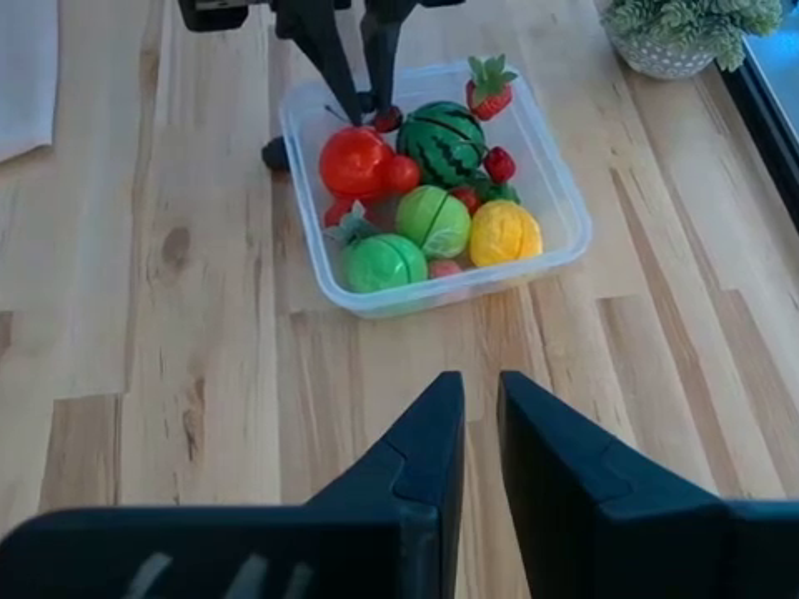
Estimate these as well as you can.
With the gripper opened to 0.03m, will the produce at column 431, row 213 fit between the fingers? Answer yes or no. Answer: No.
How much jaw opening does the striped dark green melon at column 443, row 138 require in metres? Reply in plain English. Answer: Approximately 0.053m.
